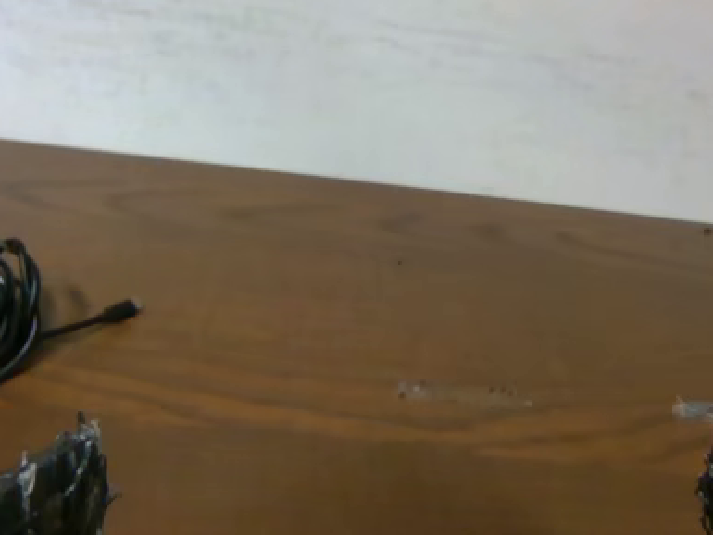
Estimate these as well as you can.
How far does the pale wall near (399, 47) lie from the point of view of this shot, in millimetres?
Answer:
539 millimetres
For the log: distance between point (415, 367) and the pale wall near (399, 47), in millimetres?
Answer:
310 millimetres
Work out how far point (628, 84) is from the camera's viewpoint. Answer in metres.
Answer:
0.542 metres
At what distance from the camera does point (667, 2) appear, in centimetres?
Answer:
50.6 centimetres
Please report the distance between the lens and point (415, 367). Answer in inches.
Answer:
14.6 inches
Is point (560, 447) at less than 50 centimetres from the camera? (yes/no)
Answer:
yes
